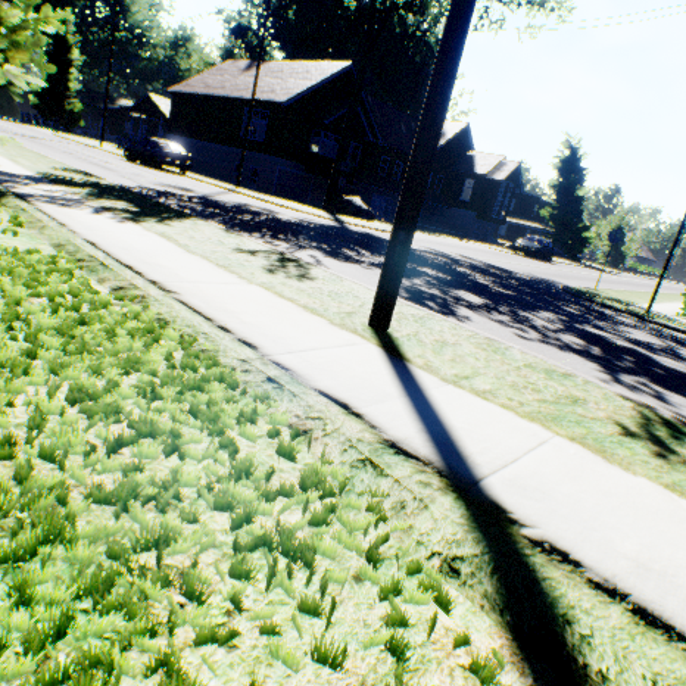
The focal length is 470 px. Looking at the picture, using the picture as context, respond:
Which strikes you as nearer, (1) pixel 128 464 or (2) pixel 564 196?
(1) pixel 128 464

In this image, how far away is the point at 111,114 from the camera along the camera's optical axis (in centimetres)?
6648

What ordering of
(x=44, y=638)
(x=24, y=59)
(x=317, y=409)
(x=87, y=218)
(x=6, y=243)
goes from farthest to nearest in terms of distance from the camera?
(x=87, y=218) → (x=6, y=243) → (x=24, y=59) → (x=317, y=409) → (x=44, y=638)

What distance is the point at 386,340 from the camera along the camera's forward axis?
4.33 meters

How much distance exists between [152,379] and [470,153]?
1904 inches

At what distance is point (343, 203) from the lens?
87.1ft

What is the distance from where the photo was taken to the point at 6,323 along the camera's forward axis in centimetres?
297

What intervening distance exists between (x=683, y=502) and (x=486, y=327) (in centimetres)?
404

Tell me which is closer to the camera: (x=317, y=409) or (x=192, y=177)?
(x=317, y=409)

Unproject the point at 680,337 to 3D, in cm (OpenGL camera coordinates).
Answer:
(783, 15, -1056)

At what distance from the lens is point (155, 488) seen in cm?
189

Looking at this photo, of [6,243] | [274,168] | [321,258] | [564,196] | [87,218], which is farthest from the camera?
[564,196]

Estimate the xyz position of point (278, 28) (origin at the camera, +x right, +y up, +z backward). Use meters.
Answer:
(-7.47, 37.19, -53.53)

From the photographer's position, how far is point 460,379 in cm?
379

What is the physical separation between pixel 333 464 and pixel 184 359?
1250mm

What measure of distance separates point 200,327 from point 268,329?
0.57 metres

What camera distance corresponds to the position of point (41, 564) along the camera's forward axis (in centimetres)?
152

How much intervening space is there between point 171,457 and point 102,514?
1.40 ft

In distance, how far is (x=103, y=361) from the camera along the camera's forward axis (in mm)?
2820

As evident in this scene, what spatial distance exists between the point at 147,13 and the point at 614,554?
93.3 metres

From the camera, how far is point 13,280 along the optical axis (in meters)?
3.67

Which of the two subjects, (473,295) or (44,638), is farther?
(473,295)

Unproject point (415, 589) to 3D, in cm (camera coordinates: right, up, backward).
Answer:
(27, -89, -177)
